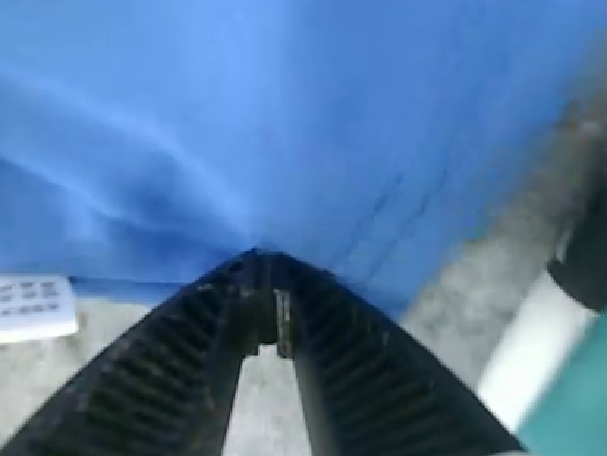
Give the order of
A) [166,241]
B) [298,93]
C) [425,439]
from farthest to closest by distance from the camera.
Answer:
[166,241], [298,93], [425,439]

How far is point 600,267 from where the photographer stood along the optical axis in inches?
4.41

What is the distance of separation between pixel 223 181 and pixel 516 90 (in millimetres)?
53

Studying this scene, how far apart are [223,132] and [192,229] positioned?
2.2cm

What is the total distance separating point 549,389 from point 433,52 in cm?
6.1

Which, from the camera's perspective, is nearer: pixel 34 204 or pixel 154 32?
pixel 154 32

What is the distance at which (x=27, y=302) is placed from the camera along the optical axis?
0.426 ft

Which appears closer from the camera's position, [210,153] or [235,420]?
[210,153]

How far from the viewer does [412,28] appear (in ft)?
0.334

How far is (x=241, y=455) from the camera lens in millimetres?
173

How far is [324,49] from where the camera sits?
10.5cm

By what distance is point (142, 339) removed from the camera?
10.4 cm

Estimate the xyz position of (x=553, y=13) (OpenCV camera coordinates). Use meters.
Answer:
(0.038, -0.032, 0.098)

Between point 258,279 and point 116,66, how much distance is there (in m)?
0.044

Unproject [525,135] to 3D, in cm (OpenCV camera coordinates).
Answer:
(3.8, -1.6, 11.2)

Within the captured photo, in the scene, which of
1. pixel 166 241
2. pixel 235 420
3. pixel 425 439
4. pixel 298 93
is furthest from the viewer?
pixel 235 420

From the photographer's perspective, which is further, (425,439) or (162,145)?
(162,145)

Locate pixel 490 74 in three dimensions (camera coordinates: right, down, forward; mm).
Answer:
(30, -25, 105)

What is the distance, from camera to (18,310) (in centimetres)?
12.9

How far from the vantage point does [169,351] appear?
0.103 metres

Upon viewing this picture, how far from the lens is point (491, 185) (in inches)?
4.66

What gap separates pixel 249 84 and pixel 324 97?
0.013m
